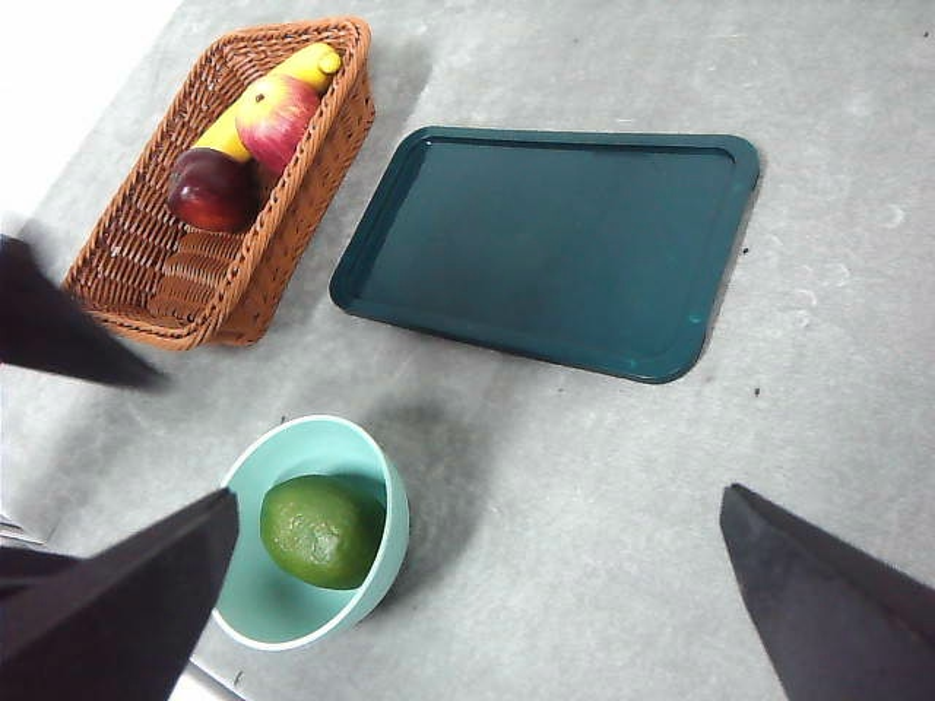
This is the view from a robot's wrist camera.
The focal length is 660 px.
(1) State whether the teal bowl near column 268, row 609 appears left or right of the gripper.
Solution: Left
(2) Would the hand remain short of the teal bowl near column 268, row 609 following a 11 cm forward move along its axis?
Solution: Yes
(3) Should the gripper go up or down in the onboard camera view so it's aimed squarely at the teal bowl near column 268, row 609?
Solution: Down
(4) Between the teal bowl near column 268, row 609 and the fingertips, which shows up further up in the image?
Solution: The fingertips
